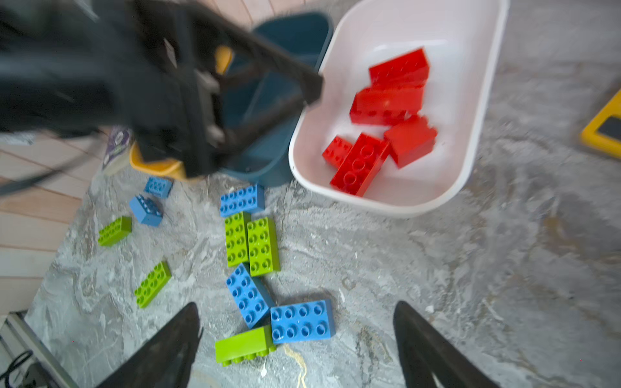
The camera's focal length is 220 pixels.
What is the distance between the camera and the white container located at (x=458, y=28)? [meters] 0.249 m
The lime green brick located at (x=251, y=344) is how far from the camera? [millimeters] 221 mm
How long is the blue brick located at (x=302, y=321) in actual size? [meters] 0.066 m
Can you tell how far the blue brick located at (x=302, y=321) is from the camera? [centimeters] 22.0 cm
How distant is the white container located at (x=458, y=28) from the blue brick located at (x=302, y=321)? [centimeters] 35.0 cm
